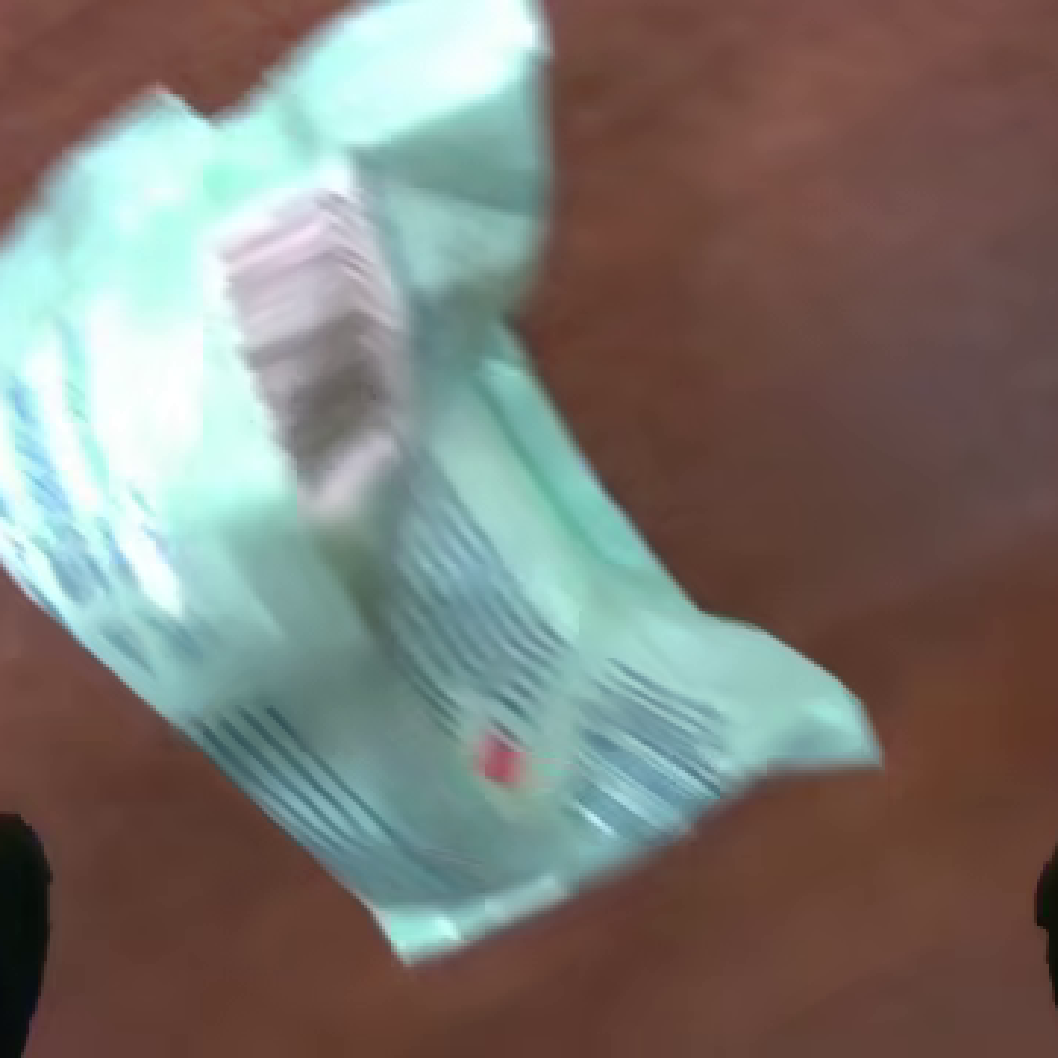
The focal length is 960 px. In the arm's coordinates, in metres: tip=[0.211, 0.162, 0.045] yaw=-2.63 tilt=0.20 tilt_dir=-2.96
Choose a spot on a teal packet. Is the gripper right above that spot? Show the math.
Teal packet: pixel (210, 398)
Where the gripper would land: (534, 700)
Error right in the image ≈ -0.029 m
Error up in the image ≈ 0.044 m
Image right, in the arm's axes = (cos(yaw), sin(yaw)) = (cos(-2.63), sin(-2.63)) = (-0.872, -0.490)
Image up, in the arm's axes = (-sin(yaw), cos(yaw)) = (0.490, -0.872)
Move = error right × image right + error up × image up = -0.029 × (-0.872, -0.490) + 0.044 × (0.490, -0.872) = (0.047, -0.024) m
Target = tip + move = (0.211, 0.162) + (0.047, -0.024) = (0.258, 0.138) m
Length of the move = √(0.047² + (-0.024)²) = 0.053 m
Lined up (within 0.02 m)? 0.053 ≥ 0.02, so no
